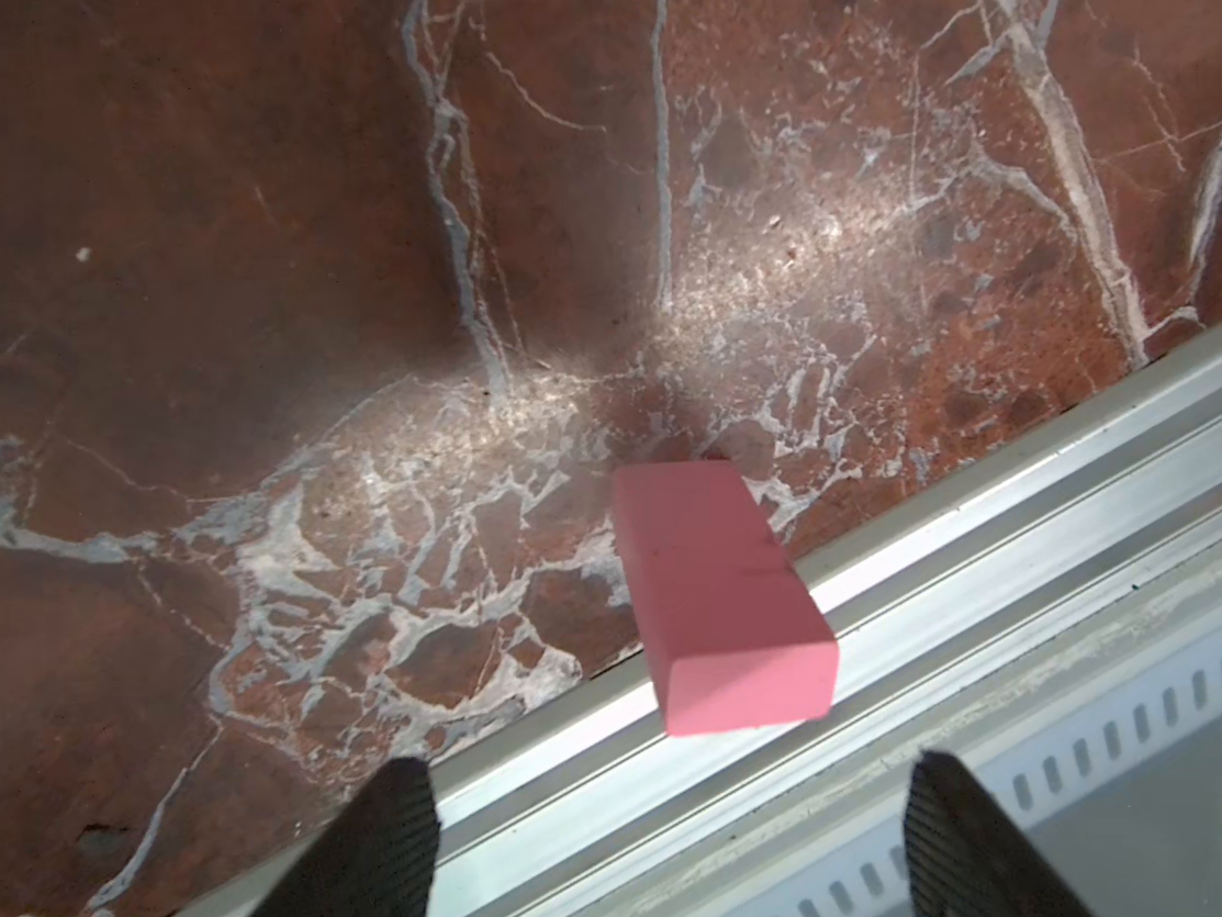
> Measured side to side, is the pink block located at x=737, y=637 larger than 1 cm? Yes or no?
yes
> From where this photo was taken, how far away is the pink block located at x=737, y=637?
Around 11.9 cm.
